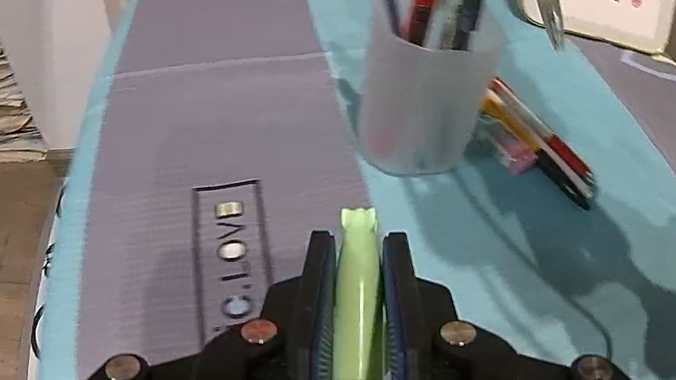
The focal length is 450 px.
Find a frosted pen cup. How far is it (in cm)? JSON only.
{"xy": [420, 94], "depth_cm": 22.6}
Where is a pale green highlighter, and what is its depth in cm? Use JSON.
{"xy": [360, 323], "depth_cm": 10.7}
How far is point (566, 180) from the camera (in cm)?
27.7
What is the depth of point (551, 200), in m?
0.272
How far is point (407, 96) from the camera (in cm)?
23.0
